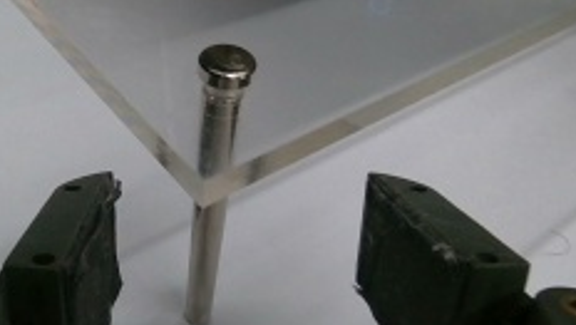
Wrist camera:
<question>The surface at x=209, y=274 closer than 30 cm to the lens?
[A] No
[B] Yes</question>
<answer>B</answer>
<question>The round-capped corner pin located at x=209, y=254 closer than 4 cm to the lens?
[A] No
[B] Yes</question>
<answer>A</answer>
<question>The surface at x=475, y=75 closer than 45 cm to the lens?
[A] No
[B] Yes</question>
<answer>B</answer>
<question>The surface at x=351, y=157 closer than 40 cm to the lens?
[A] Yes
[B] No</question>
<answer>A</answer>
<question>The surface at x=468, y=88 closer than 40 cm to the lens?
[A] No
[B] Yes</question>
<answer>B</answer>
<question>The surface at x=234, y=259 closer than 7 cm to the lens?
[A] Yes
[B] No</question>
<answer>B</answer>
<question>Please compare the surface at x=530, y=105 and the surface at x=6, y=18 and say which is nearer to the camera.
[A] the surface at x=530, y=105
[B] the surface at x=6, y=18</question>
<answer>B</answer>
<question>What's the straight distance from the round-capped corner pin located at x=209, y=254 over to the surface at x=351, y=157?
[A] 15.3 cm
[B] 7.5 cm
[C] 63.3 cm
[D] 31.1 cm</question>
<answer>B</answer>
